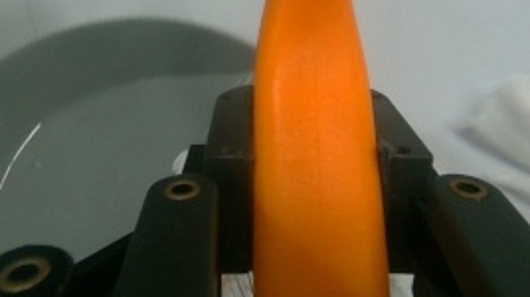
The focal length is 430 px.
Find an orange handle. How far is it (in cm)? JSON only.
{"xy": [321, 240], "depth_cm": 7.0}
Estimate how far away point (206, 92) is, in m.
0.22
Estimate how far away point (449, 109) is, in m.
0.19
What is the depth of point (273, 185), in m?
0.08
